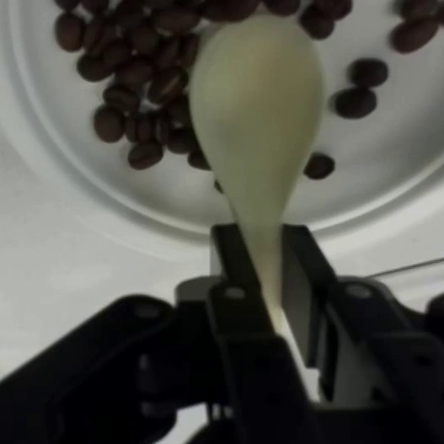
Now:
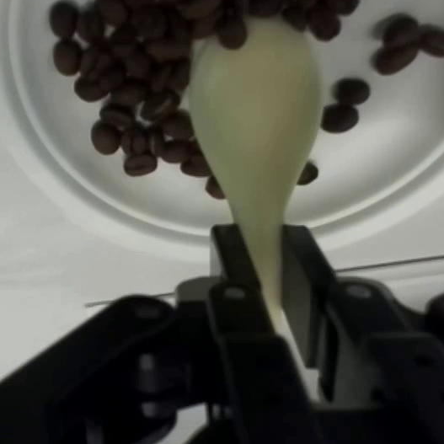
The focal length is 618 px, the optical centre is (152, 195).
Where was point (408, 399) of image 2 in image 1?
on the gripper
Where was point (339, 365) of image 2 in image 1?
on the gripper
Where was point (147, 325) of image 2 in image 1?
on the gripper
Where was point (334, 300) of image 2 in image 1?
on the gripper
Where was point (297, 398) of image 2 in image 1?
on the gripper
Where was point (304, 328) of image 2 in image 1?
on the gripper
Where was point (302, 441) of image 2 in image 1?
on the gripper
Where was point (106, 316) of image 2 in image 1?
on the gripper
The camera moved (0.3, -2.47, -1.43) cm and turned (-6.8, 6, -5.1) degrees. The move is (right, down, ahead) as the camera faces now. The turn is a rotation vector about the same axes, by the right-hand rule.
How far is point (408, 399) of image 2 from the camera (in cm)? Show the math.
Same point in image 1: it moves with the camera, so can't triangulate
Depth by eye ≈ 8.9 cm
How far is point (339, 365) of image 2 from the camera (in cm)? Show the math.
Same point in image 1: it moves with the camera, so can't triangulate
Depth by eye ≈ 12.6 cm
